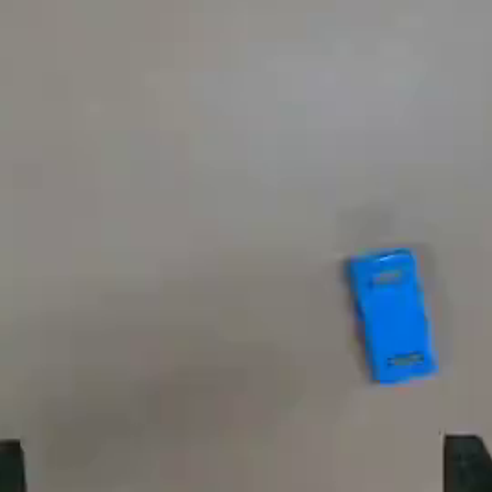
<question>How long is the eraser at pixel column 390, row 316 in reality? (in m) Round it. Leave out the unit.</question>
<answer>0.12</answer>
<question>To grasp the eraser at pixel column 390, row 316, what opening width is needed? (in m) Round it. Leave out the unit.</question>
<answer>0.06</answer>
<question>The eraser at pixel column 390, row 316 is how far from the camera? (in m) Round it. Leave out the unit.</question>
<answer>0.60</answer>
